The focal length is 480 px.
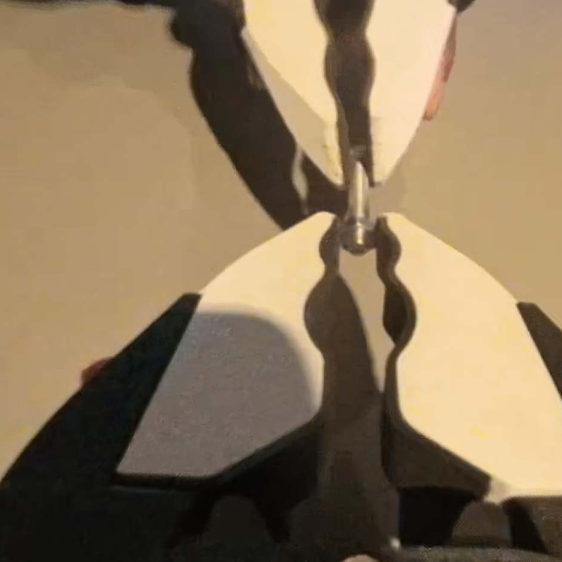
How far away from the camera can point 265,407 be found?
0.243 ft

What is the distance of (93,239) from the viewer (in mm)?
211

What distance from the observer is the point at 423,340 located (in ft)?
0.265

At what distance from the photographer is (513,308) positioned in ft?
0.282

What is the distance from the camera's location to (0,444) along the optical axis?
177mm

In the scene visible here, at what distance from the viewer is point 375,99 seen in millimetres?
135

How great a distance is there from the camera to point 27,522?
0.214ft

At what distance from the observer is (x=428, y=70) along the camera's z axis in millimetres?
133
